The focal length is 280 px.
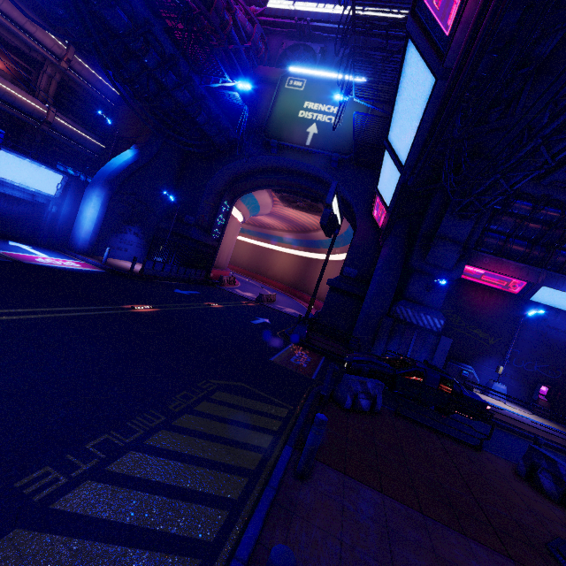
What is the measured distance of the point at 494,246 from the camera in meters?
18.9

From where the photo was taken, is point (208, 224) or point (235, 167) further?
point (208, 224)

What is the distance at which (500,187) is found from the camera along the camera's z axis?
11805 millimetres

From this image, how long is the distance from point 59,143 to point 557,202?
34.9 meters

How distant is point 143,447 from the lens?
450cm

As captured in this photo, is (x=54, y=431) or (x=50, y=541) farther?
(x=54, y=431)

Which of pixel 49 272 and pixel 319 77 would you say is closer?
pixel 49 272

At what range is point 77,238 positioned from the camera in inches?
733

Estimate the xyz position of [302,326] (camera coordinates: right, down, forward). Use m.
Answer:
(1.13, 2.48, 16.05)

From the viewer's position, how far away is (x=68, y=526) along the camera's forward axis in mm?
3062

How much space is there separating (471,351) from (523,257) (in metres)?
7.02

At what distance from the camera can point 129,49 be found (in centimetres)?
1425

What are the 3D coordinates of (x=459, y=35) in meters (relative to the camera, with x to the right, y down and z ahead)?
(3.24, -4.54, 5.20)

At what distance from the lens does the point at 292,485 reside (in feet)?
14.9

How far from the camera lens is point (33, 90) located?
20078 millimetres

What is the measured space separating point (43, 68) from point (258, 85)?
15.3 meters

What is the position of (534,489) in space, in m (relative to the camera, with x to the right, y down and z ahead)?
(6.55, 5.37, 7.36)

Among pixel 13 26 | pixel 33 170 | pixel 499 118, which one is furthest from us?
pixel 13 26

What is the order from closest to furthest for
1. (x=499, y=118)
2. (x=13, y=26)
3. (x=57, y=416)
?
1. (x=57, y=416)
2. (x=499, y=118)
3. (x=13, y=26)

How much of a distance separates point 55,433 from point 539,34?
14.3 metres

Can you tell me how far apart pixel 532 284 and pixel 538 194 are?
19.1ft

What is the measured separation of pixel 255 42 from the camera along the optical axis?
2259cm

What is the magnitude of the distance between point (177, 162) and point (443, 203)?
820 inches
